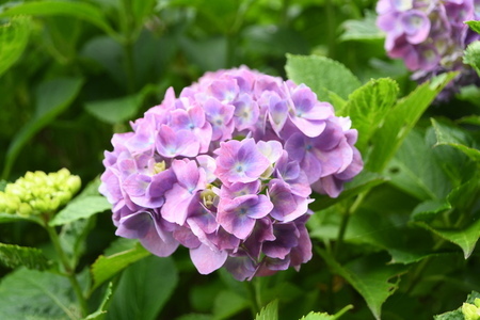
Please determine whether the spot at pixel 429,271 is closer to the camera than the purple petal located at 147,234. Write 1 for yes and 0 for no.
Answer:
0
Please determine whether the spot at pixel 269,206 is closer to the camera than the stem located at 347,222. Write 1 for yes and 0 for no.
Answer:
1
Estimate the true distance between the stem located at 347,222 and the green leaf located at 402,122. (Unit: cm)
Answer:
Approx. 8.4 centimetres.
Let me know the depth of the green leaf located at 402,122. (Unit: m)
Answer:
Approx. 0.629 metres.
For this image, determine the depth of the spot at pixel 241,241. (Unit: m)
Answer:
Approx. 0.557 metres.
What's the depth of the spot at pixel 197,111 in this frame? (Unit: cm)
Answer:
Approx. 58.4 centimetres.
